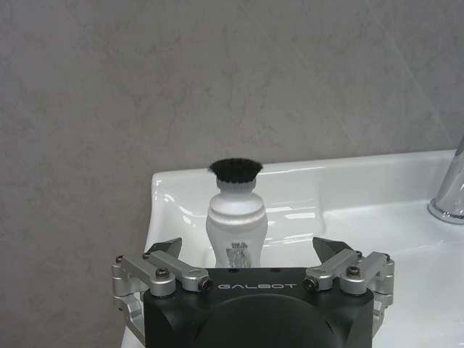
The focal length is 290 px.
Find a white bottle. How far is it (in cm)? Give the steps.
Location: (237, 219)
Edge pixels: (206, 228), (266, 218)
Span in the image = √((266 − 206)² + (228 − 218)²) = 61 px
True span ≈ 4.1 cm
Distance from the camera = focal length × true span ÷ span in the image = 290 × 4.1 ÷ 61 = 19.5 cm
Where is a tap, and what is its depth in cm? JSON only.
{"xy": [446, 206], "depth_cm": 37.4}
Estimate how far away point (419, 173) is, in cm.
40.0
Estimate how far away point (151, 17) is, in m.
0.302
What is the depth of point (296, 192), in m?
0.378
